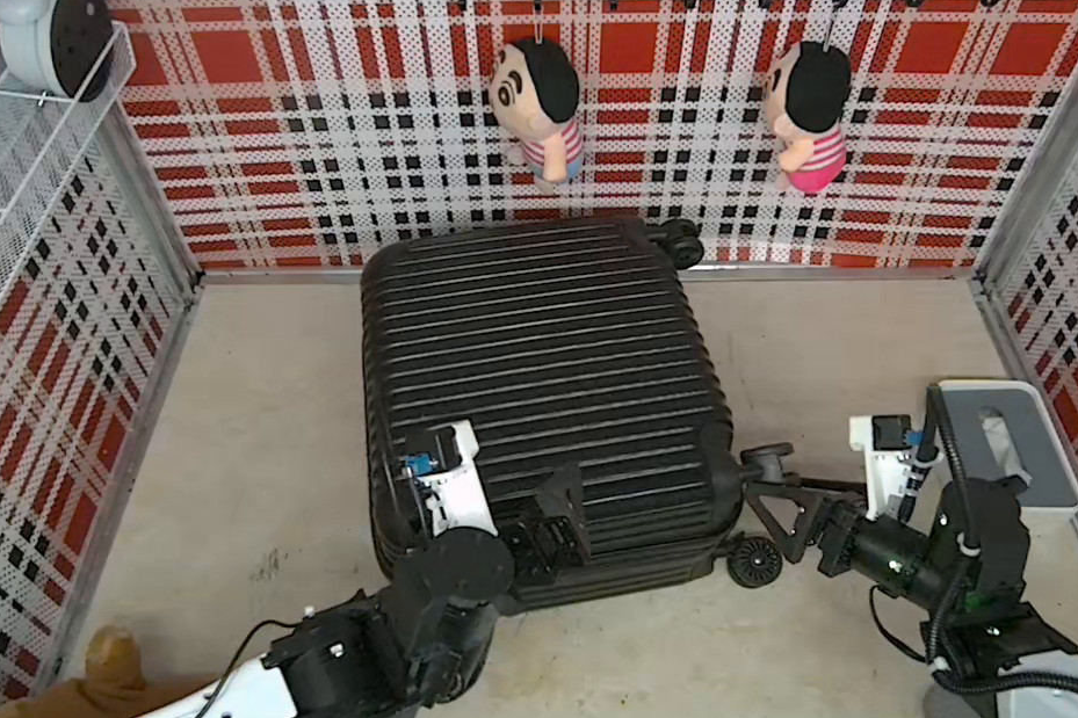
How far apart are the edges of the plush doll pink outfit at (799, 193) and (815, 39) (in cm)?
17.5
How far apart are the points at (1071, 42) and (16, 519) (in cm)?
130.0
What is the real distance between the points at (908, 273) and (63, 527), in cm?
118.4
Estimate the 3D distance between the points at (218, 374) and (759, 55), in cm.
80.8
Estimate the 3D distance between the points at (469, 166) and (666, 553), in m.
0.61
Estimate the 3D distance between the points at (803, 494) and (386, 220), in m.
0.75
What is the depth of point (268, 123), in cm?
108.9
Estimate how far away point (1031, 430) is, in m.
1.01
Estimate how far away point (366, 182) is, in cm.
117.8
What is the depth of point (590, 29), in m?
0.99
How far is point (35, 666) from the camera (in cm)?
92.2
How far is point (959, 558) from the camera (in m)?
0.64
